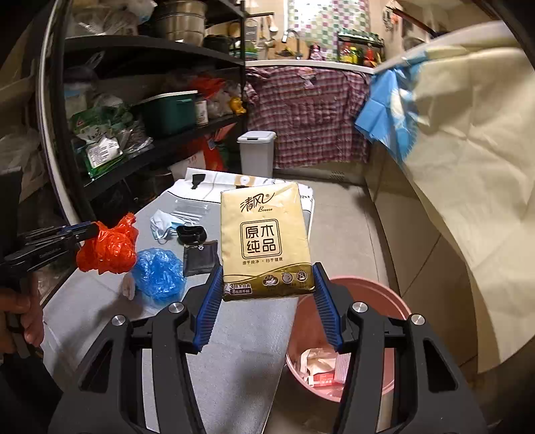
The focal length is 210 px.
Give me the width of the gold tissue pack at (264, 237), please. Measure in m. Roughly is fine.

approx. 0.05 m

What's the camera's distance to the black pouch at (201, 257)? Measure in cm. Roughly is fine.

approx. 38 cm

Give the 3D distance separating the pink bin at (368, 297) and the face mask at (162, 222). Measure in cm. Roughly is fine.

approx. 48 cm

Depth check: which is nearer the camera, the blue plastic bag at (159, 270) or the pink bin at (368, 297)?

the blue plastic bag

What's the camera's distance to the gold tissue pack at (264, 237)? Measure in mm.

approx. 120 mm

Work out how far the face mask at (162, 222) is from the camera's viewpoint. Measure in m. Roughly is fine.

approx. 0.42 m

